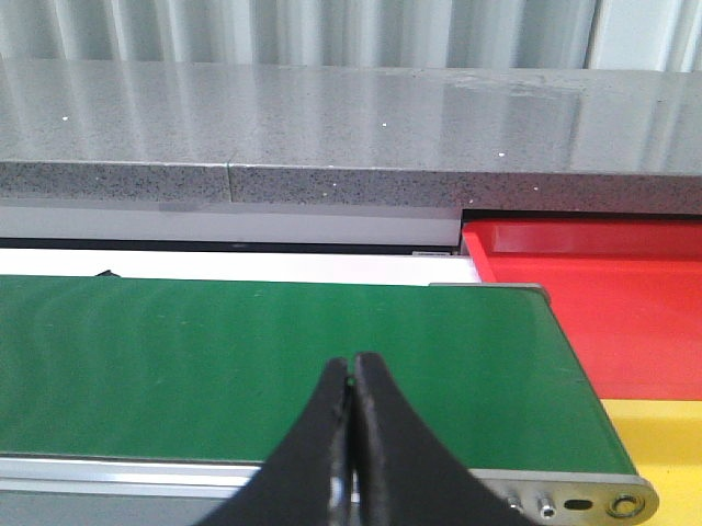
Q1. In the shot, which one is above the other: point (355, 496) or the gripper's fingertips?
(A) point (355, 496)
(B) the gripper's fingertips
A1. B

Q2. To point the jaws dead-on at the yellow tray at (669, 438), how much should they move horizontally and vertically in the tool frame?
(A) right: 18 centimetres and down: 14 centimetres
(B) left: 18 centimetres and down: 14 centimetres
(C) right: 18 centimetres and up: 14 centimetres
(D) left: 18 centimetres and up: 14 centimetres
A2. A

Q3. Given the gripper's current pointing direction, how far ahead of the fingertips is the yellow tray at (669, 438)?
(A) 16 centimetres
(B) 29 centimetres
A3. A

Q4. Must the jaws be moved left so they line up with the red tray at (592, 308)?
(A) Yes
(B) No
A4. B

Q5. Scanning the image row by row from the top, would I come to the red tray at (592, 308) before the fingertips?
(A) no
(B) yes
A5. B

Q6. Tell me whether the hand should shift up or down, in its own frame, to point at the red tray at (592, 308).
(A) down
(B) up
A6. A

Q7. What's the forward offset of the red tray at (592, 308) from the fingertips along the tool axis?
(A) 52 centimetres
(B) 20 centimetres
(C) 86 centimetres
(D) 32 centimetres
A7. D

